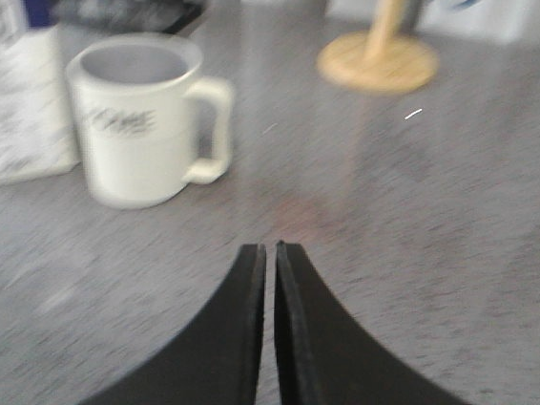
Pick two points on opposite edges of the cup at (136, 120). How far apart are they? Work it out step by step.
Physical size ≈ 10.8 cm
Edge pixels: (79, 131), (232, 102)
Apparent size = √((232 − 79)² + (131 − 102)²) = 156 px
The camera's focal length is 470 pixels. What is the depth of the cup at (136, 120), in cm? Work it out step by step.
Distance from the camera = focal length × physical size / apparent size = 470 × 10.8 / 156 = 32.5 cm
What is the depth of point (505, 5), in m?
0.640
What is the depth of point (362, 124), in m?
0.468
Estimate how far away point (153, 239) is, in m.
0.326
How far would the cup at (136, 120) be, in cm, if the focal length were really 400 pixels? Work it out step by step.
Distance from the camera = focal length × physical size / apparent size = 400 × 10.8 / 156 = 27.7 cm
